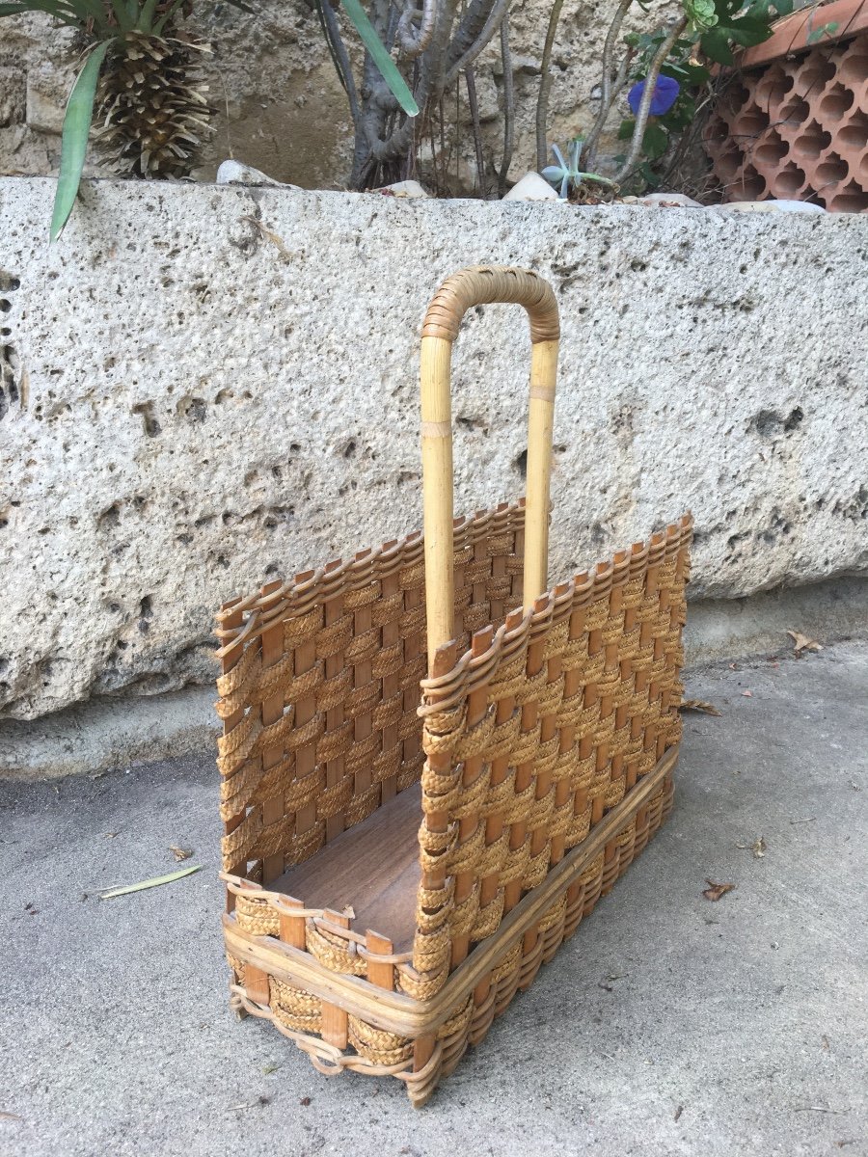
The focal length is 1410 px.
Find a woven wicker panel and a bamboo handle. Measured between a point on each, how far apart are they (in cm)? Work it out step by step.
Woven wicker panel: at (544, 739), depth ≈ 85.5 cm
Bamboo handle: at (442, 432), depth ≈ 80.0 cm
Difference in the image plane ≈ 19.2 cm
Depth difference = 85.5 − 80.0 = 5.5 cm
Straight-line distance = √(difference in the image plane² + depth difference²) = √(19.2² + 5.5²) = 20.0 cm
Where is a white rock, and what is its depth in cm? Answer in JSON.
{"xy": [770, 207], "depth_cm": 130.3}
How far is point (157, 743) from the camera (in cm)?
118.4
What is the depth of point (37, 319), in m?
1.006
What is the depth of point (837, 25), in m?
1.329
